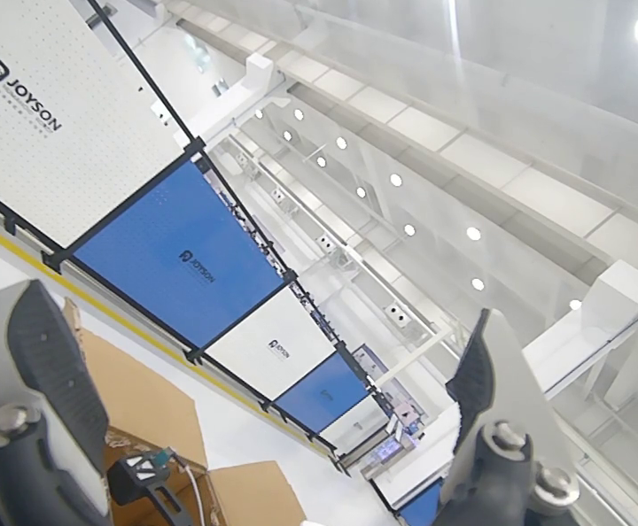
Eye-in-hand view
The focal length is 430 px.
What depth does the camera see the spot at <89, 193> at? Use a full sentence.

From where the picture was taken, the spot at <89, 193> is about 2344 mm away.

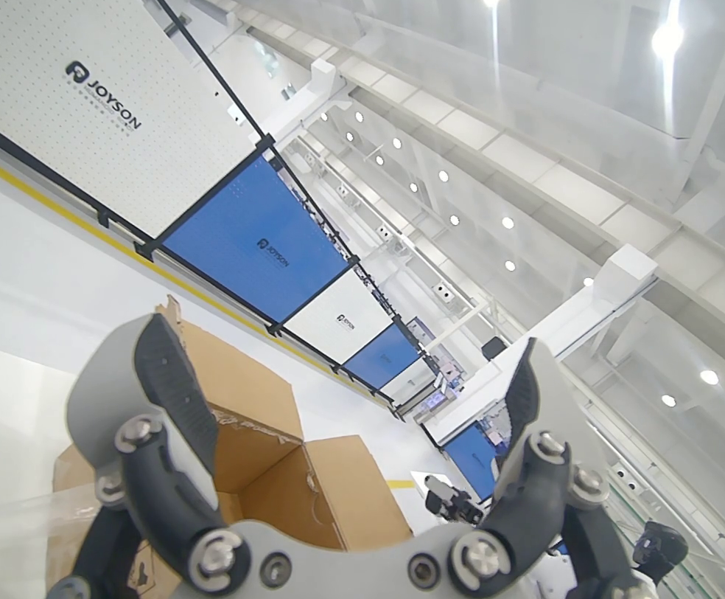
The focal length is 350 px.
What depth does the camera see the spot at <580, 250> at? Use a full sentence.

From where the picture was taken, the spot at <580, 250> is about 8361 mm away.

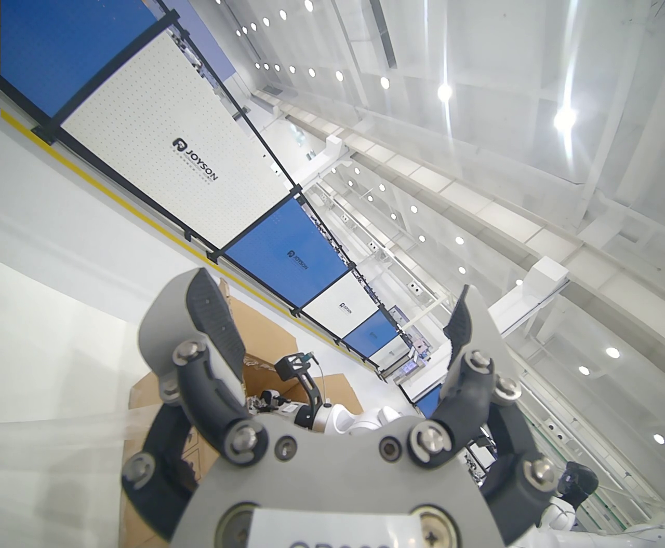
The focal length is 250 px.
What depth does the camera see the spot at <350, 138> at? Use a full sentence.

From where the picture was taken, the spot at <350, 138> is about 10388 mm away.

